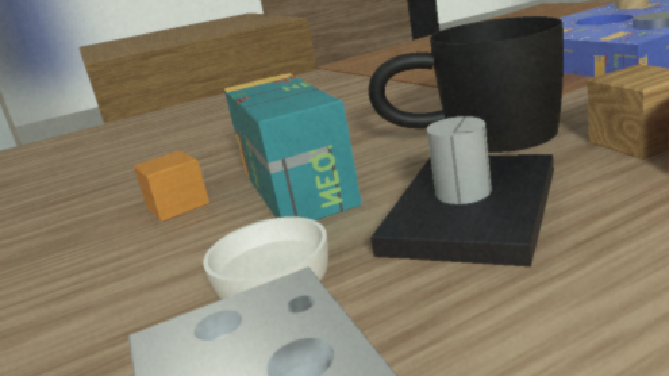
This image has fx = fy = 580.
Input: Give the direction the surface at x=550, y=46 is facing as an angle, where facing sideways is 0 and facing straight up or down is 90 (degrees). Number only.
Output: 1
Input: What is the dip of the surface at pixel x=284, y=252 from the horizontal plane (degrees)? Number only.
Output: 0
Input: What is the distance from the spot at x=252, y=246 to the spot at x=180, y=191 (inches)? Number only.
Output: 3.0
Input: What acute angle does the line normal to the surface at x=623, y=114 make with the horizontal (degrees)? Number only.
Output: 0
